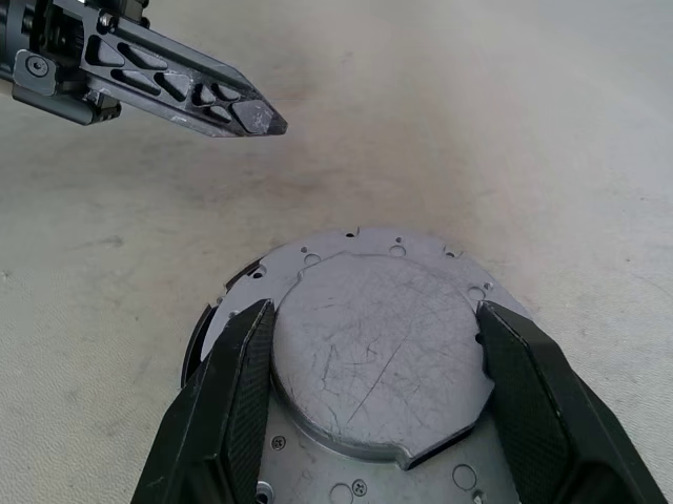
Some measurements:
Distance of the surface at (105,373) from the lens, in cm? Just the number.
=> 12.3
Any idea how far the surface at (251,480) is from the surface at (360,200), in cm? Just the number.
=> 12.0
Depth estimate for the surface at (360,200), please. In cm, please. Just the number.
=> 17.4
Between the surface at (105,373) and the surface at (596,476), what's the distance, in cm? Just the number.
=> 12.3
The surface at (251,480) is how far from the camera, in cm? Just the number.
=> 7.6
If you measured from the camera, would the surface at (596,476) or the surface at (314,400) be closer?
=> surface at (596,476)
